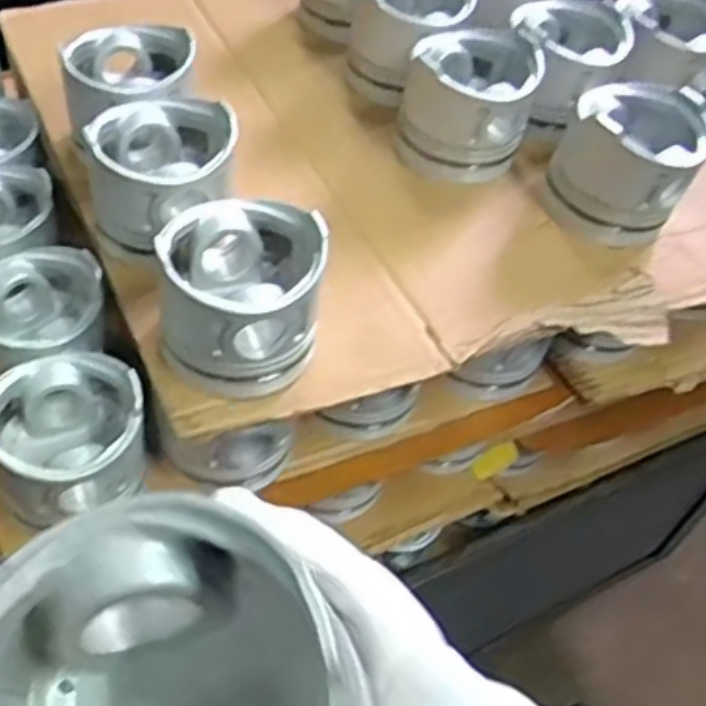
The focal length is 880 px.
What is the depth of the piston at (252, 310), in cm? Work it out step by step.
Edges: (238, 198), (240, 397)
True size: about 13.0 cm
Apparent size = sqrt((240 - 238)^2 + (397 - 198)^2) = 199 px
Depth = focal length * true size / apparent size = 880 * 13.0 / 199 = 57.5 cm
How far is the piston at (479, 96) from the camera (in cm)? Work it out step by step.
Edges: (470, 28), (470, 183)
True size: about 12.9 cm
Apparent size = 183 - 28 = 155 px
Depth = focal length * true size / apparent size = 880 * 12.9 / 155 = 73.2 cm
